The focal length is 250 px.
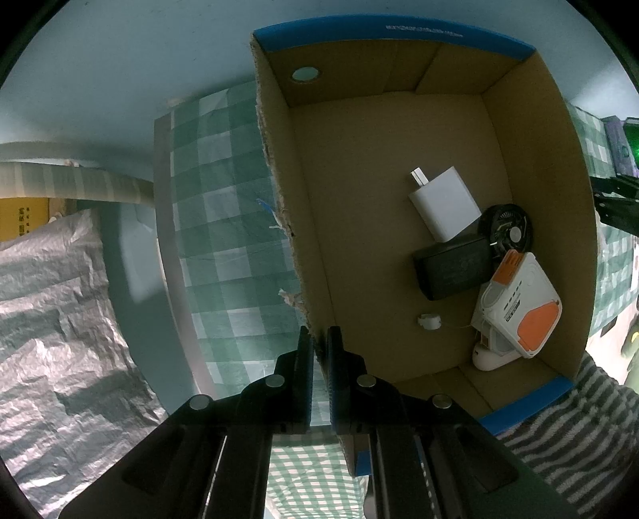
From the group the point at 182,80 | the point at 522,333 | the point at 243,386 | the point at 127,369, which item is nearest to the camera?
the point at 522,333

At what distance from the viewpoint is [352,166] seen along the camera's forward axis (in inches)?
7.99

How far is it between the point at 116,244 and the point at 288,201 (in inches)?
17.34

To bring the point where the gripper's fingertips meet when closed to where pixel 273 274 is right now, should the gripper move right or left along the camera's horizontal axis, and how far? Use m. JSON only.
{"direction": "left", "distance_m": 0.041}

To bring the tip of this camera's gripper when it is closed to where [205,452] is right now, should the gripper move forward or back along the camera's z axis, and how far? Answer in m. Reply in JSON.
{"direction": "back", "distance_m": 0.081}

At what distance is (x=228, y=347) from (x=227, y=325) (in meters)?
0.027

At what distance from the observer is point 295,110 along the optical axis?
19.6 cm

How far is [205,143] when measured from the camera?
0.675 ft

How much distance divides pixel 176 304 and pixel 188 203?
109mm

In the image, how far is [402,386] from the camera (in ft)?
0.731

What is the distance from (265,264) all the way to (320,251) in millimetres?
52

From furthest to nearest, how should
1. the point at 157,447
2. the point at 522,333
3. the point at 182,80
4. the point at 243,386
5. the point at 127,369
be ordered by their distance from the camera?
the point at 127,369
the point at 243,386
the point at 182,80
the point at 522,333
the point at 157,447

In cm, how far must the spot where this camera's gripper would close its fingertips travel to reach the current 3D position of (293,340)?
11.2

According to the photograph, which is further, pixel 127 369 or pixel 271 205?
pixel 127 369

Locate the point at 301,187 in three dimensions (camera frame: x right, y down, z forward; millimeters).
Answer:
(-13, -60, 173)

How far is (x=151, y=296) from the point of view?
45.7 cm

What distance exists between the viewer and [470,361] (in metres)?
0.221

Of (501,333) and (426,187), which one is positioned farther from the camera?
(426,187)

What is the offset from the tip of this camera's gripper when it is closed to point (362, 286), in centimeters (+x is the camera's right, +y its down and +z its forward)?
(4.0, -1.9, 8.8)

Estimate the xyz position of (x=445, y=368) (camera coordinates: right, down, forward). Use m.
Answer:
(0.138, 0.108, 0.226)

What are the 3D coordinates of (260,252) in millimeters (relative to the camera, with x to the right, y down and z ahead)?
(-53, -15, 221)

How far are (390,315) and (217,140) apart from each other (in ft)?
0.789

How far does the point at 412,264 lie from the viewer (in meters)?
0.213

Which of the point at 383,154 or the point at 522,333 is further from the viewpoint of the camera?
the point at 383,154

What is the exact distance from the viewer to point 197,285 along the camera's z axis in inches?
9.05

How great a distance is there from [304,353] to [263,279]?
14.0cm

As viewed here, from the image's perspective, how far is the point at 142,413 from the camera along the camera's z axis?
280 mm
